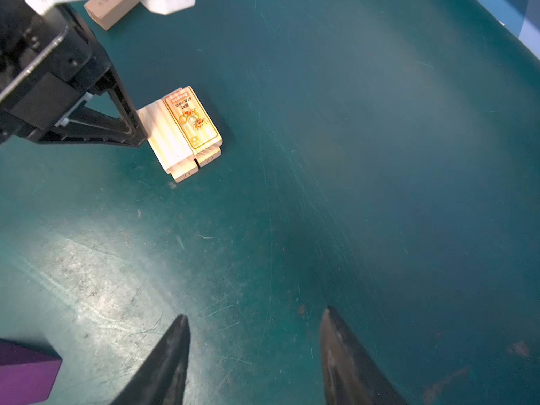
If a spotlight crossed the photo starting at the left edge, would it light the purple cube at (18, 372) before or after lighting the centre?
Before.
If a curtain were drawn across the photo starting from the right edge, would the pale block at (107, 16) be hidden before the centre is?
No.
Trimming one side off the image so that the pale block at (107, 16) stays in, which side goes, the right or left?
Right.
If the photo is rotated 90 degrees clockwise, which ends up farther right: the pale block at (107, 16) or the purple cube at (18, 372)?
The pale block.
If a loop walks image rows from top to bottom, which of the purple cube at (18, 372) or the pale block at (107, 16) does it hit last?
The purple cube.
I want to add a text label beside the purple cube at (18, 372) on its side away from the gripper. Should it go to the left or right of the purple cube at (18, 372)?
Left.
